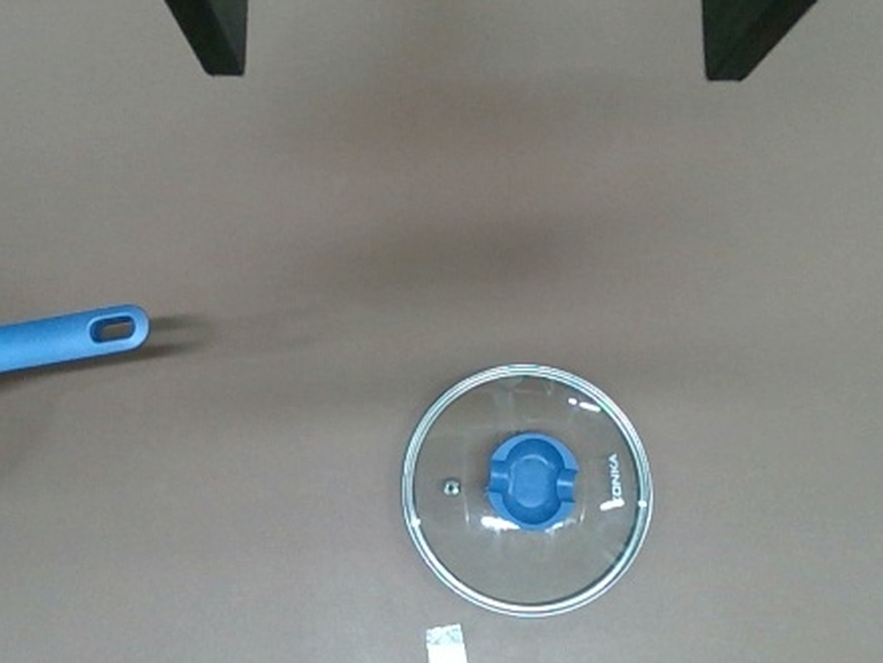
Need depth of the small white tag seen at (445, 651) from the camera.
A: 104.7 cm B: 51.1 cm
B: 51.1 cm
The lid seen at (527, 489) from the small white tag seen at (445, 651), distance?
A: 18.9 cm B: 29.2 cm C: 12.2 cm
C: 12.2 cm
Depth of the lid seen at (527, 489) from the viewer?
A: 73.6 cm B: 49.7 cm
B: 49.7 cm
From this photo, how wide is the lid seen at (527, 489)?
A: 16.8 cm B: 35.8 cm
A: 16.8 cm
